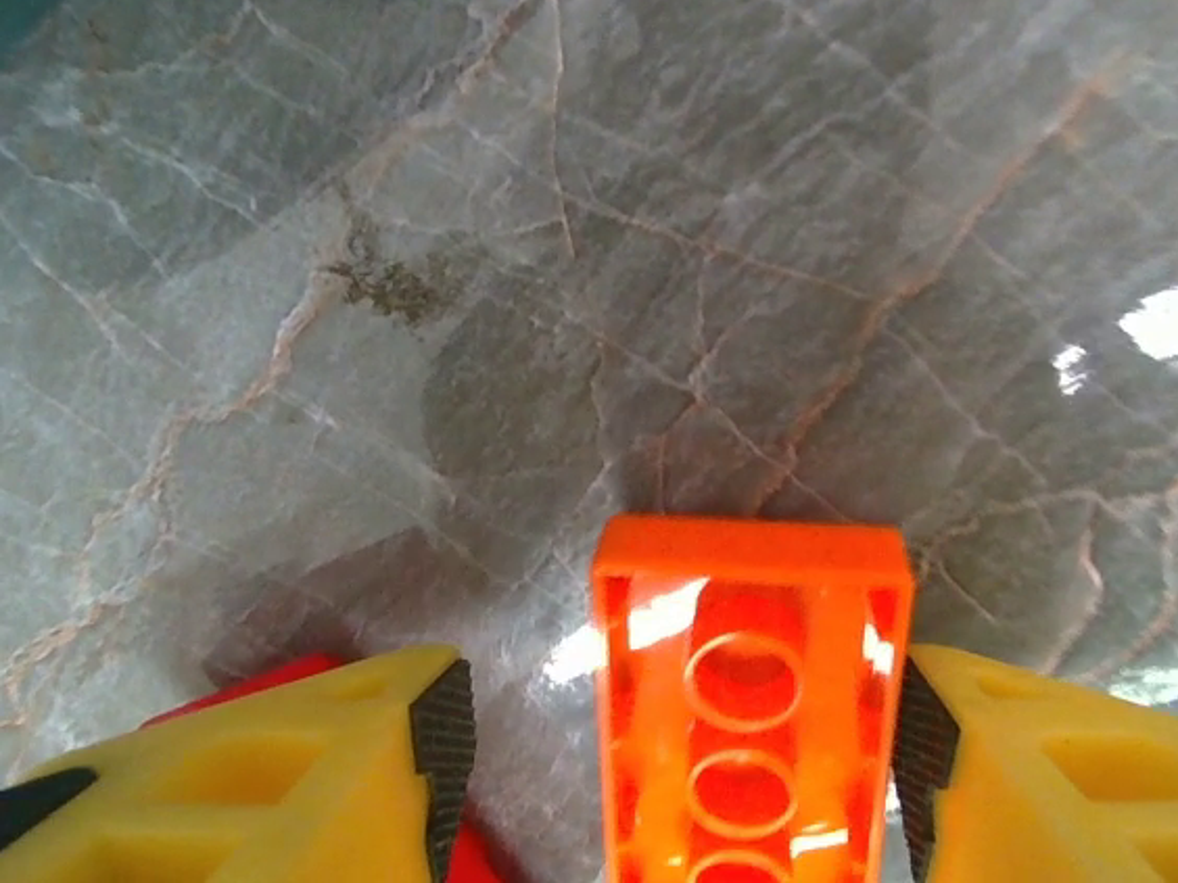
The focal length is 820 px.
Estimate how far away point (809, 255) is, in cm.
8.2
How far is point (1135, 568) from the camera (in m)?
0.090
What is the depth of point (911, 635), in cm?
9.7
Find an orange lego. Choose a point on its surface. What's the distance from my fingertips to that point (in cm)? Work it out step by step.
Where the fingertips would meet: pixel (680, 682), depth: about 9.3 cm
Orange lego: pixel (755, 633), depth: about 8.3 cm
Ahead = object depth - fingertip depth = 8.3 - 9.3 = -1.0 cm
Right of the fingertips: about 0.8 cm
Down from the fingertips: about -0.9 cm
Straight-line distance = sqrt(ahead^2 + right^2 + down^2) = sqrt((-1.0)^2 + 0.8^2 + (-0.9)^2) = 1.6 cm
